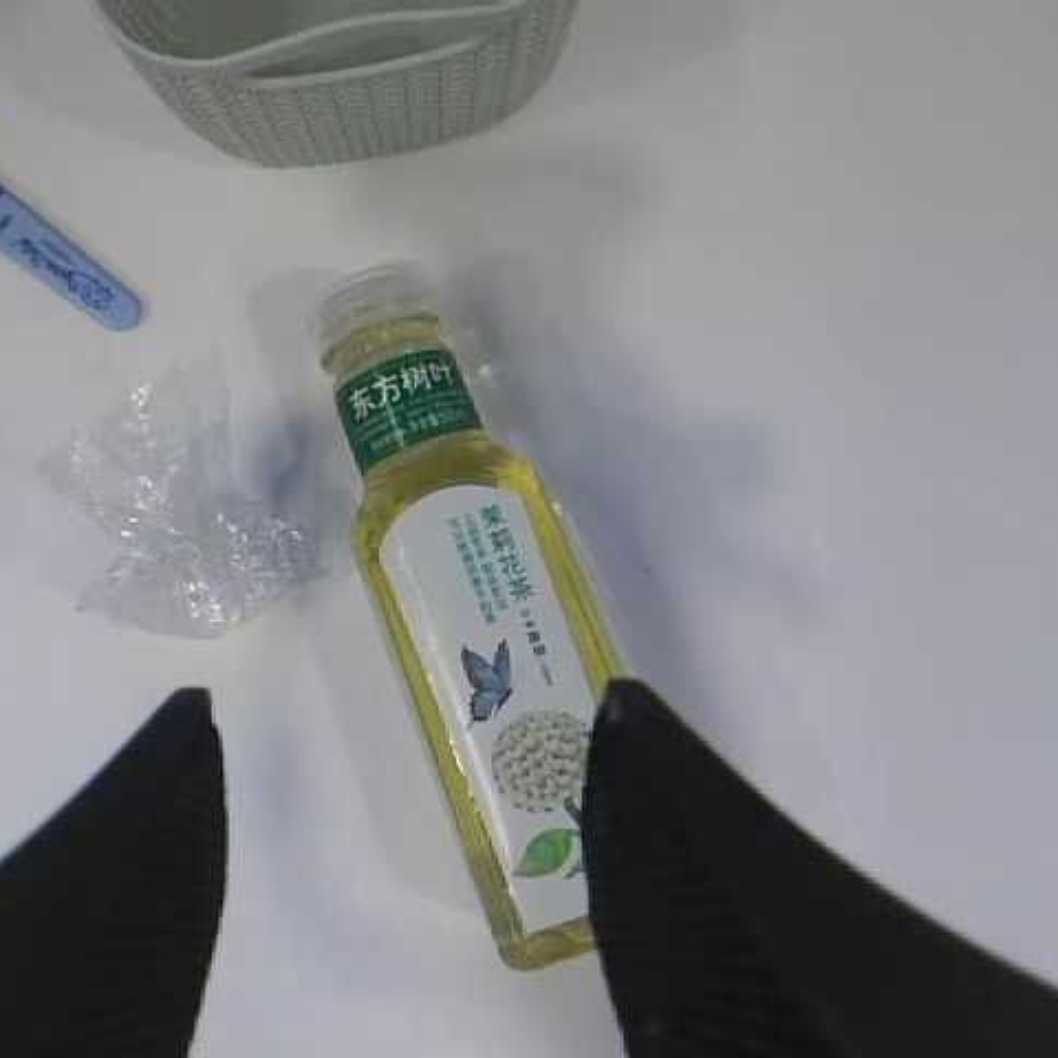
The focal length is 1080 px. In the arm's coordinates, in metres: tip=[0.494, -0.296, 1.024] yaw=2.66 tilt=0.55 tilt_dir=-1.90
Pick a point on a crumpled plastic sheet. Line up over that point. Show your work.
Crumpled plastic sheet: at (173, 519)
Where the gripper would land: (444, 655)
Offset right in the image ≈ -0.094 m
Offset up in the image ≈ 0.044 m
Image right, in the arm's axes = (cos(yaw), sin(yaw)) = (cos(2.66), sin(2.66)) = (-0.886, 0.463)
Image up, in the arm's axes = (-sin(yaw), cos(yaw)) = (-0.463, -0.886)
Move = offset right * image right + offset up * image up = -0.094 * (-0.886, 0.463) + 0.044 * (-0.463, -0.886) = (0.063, -0.083) m
Target = tip + move = (0.494, -0.296) + (0.063, -0.083) = (0.557, -0.379) m
Length of the move = sqrt(0.063^2 + (-0.083)^2) = 0.104 m
Lined up to begin with (within 0.02 m)? 0.104 >= 0.02, so no
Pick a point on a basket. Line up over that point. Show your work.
Basket: at (340, 67)
Where the gripper would land: (444, 655)
Offset right in the image ≈ -0.027 m
Offset up in the image ≈ 0.166 m
Image right, in the arm's axes = (cos(yaw), sin(yaw)) = (cos(2.66), sin(2.66)) = (-0.886, 0.463)
Image up, in the arm's axes = (-sin(yaw), cos(yaw)) = (-0.463, -0.886)
Move = offset right * image right + offset up * image up = -0.027 * (-0.886, 0.463) + 0.166 * (-0.463, -0.886) = (-0.053, -0.160) m
Target = tip + move = (0.494, -0.296) + (-0.053, -0.160) = (0.441, -0.456) m
Length of the move = sqrt((-0.053)^2 + (-0.160)^2) = 0.169 m
Lined up to begin with (within 0.02 m)? 0.169 >= 0.02, so no
